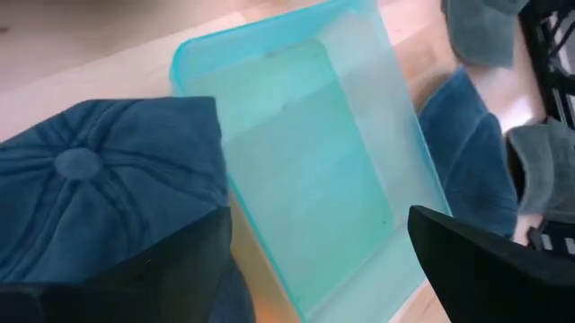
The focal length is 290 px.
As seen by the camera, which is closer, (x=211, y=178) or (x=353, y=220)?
(x=211, y=178)

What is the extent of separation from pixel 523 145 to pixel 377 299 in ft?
1.224

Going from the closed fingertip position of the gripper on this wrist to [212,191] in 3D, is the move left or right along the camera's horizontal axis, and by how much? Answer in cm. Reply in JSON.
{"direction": "left", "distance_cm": 4.6}

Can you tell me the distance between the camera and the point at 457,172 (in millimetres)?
361

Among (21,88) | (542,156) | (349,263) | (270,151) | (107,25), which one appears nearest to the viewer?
(21,88)

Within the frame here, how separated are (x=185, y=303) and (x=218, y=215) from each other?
0.030 m

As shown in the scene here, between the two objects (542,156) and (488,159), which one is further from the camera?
(542,156)

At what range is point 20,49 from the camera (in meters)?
0.181

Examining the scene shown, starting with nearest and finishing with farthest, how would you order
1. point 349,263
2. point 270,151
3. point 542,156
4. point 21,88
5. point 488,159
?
point 21,88 < point 270,151 < point 349,263 < point 488,159 < point 542,156

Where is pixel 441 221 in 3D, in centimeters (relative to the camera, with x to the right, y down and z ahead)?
(4.6, 1.7, 8.8)

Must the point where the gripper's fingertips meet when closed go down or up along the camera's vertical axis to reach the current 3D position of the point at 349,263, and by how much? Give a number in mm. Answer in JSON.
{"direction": "down", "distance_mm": 86}

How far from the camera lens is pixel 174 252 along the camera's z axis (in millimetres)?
70

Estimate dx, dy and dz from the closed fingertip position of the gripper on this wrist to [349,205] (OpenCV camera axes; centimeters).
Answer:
(5.4, 2.4, 20.1)

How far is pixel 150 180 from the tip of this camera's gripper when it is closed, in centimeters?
7.4

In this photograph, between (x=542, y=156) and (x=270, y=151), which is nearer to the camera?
(x=270, y=151)

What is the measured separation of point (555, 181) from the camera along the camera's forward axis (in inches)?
19.04

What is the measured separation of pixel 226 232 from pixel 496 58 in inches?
19.75

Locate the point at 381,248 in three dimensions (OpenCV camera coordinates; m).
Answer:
(0.104, 0.097, 0.331)

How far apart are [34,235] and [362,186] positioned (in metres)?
0.275

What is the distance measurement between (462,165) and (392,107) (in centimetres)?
12.6

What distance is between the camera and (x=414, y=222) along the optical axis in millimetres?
104

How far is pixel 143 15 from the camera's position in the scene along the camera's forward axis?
217 mm

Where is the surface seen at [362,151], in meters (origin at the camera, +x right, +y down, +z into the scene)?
(0.080, -0.015, 0.322)

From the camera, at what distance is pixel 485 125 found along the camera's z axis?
36.6 cm

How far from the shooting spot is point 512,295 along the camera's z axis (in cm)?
6.3

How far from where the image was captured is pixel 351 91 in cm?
31.7

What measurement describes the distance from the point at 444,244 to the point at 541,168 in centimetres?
53.1
